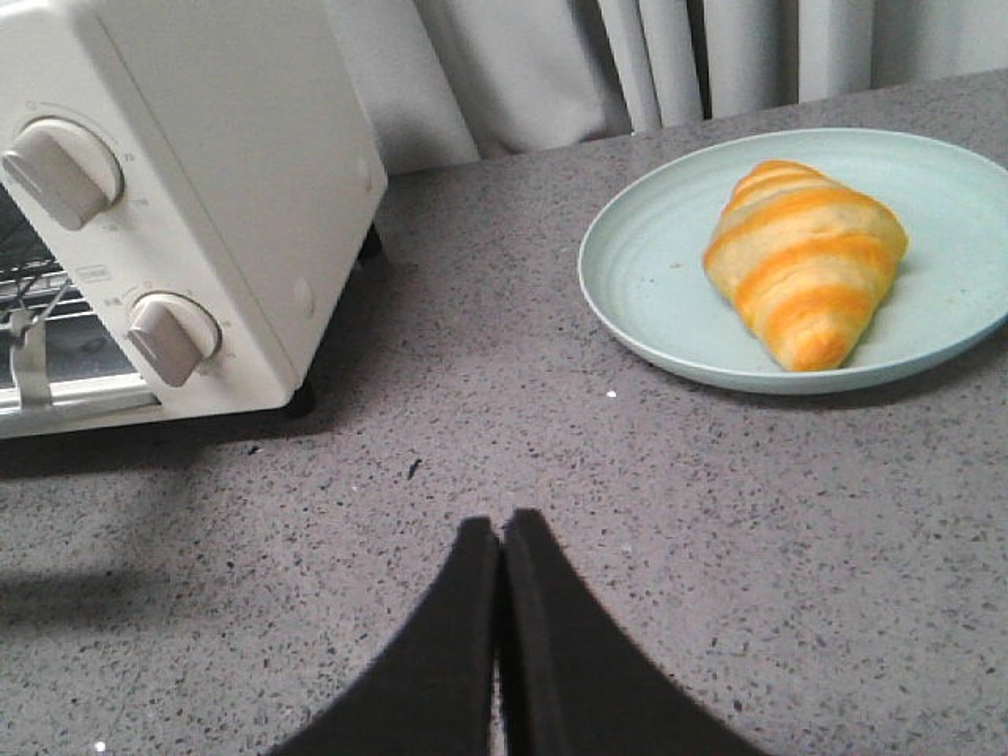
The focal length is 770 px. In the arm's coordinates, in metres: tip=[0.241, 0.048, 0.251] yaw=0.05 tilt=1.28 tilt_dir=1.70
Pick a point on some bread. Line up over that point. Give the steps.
Bread: at (804, 260)
Going straight down, the gripper lands: below the image
Gap right in the image ≈ 0.101 m
Gap up in the image ≈ 0.197 m
Image right, in the arm's axes = (cos(yaw), sin(yaw)) = (cos(0.05), sin(0.05)) = (0.999, 0.050)
Image up, in the arm's axes = (-sin(yaw), cos(yaw)) = (-0.050, 0.999)
Move = gap right × image right + gap up × image up = 0.101 × (0.999, 0.050) + 0.197 × (-0.050, 0.999) = (0.091, 0.202) m
New position = tip + move = (0.241, 0.048) + (0.091, 0.202) = (0.332, 0.250) m
Length of the move = √(0.091² + 0.202²) = 0.222 m
Already lined up (within 0.02 m)? 0.222 ≥ 0.02, so no
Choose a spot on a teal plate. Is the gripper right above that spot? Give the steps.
Teal plate: at (646, 284)
Going straight down, the gripper lands: below the image
Gap right in the image ≈ 0.041 m
Gap up in the image ≈ 0.261 m
Image right, in the arm's axes = (cos(yaw), sin(yaw)) = (cos(0.05), sin(0.05)) = (0.999, 0.050)
Image up, in the arm's axes = (-sin(yaw), cos(yaw)) = (-0.050, 0.999)
Move = gap right × image right + gap up × image up = 0.041 × (0.999, 0.050) + 0.261 × (-0.050, 0.999) = (0.028, 0.263) m
New position = tip + move = (0.241, 0.048) + (0.028, 0.263) = (0.269, 0.311) m
Length of the move = √(0.028² + 0.263²) = 0.264 m
Lined up (within 0.02 m)? 0.264 ≥ 0.02, so no
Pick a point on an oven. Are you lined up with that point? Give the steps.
Oven: at (207, 189)
Going straight down, the gripper lands: below the image
Gap right in the image ≈ -0.119 m
Gap up in the image ≈ 0.210 m
Image right, in the arm's axes = (cos(yaw), sin(yaw)) = (cos(0.05), sin(0.05)) = (0.999, 0.050)
Image up, in the arm's axes = (-sin(yaw), cos(yaw)) = (-0.050, 0.999)
Move = gap right × image right + gap up × image up = -0.119 × (0.999, 0.050) + 0.210 × (-0.050, 0.999) = (-0.129, 0.204) m
New position = tip + move = (0.241, 0.048) + (-0.129, 0.204) = (0.112, 0.252) m
Length of the move = √((-0.129)² + 0.204²) = 0.241 m
Lined up (within 0.02 m)? 0.241 ≥ 0.02, so no
